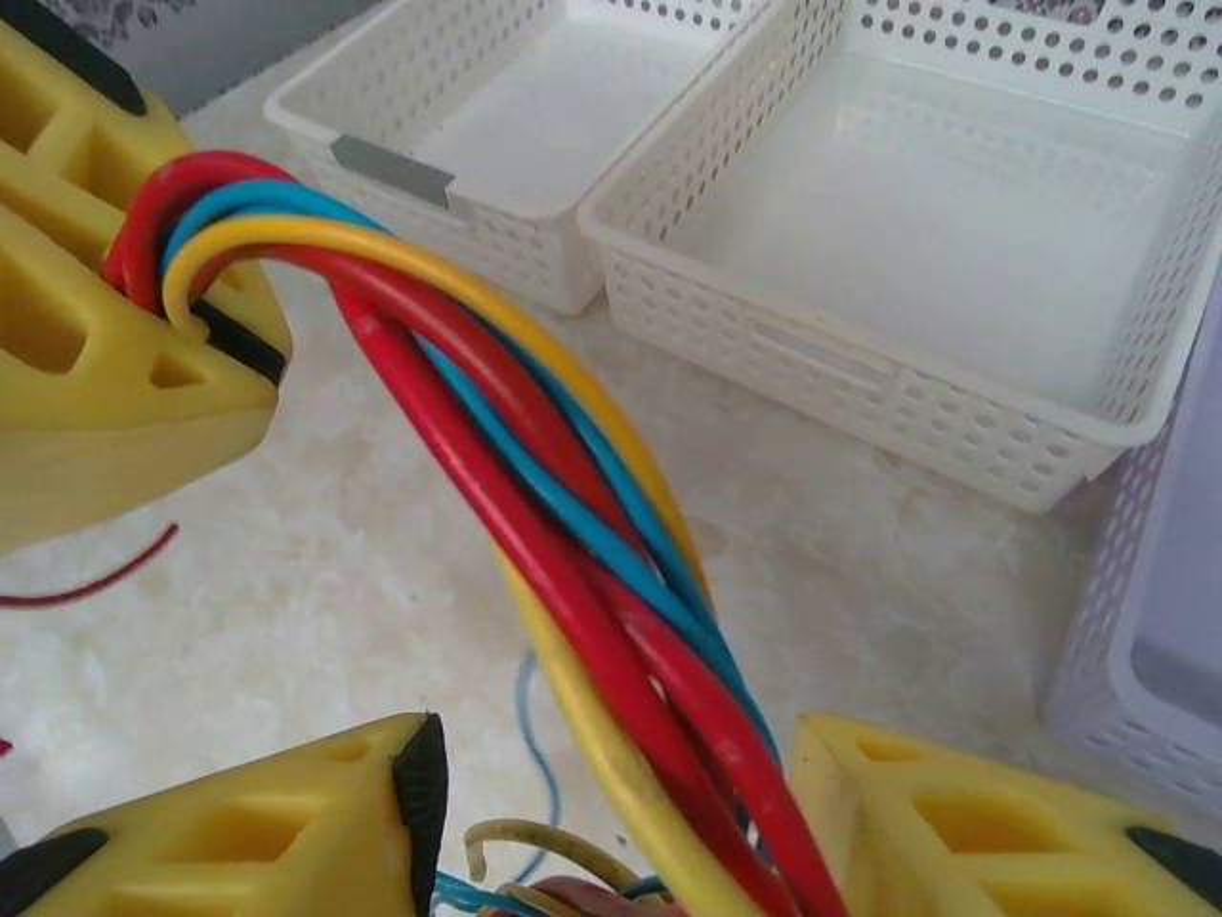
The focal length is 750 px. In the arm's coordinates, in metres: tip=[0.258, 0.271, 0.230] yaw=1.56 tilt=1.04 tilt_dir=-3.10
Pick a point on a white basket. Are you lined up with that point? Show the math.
White basket: pixel (923, 218)
Going straight down, the gripper lands at: (616, 750)
Offset right in the picture ~ 0.167 m
Offset up in the picture ~ 0.343 m
Picture right, in the arm's axes = (cos(yaw), sin(yaw)) = (cos(1.56), sin(1.56)) = (0.011, 1.000)
Picture up, in the arm's axes = (-sin(yaw), cos(yaw)) = (-1.000, 0.011)
Move = offset right * picture right + offset up * picture up = 0.167 * (0.011, 1.000) + 0.343 * (-1.000, 0.011) = (-0.341, 0.171) m
Goal = tip + move = (0.258, 0.271) + (-0.341, 0.171) = (-0.083, 0.442) m
Distance to move = sqrt((-0.341)**2 + 0.171**2) = 0.381 m
Lined up (within 0.02 m)? 0.381 >= 0.02, so no
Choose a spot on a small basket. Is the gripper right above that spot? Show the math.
Small basket: pixel (1135, 696)
Going straight down, the gripper lands at: (616, 750)
Offset right in the picture ~ 0.143 m
Offset up in the picture ~ 0.043 m
Picture right, in the arm's axes = (cos(yaw), sin(yaw)) = (cos(1.56), sin(1.56)) = (0.011, 1.000)
Picture up, in the arm's axes = (-sin(yaw), cos(yaw)) = (-1.000, 0.011)
Move = offset right * picture right + offset up * picture up = 0.143 * (0.011, 1.000) + 0.043 * (-1.000, 0.011) = (-0.041, 0.143) m
Goal = tip + move = (0.258, 0.271) + (-0.041, 0.143) = (0.217, 0.414) m
Distance to move = sqrt((-0.041)**2 + 0.143**2) = 0.149 m
Lined up (within 0.02 m)? 0.149 >= 0.02, so no
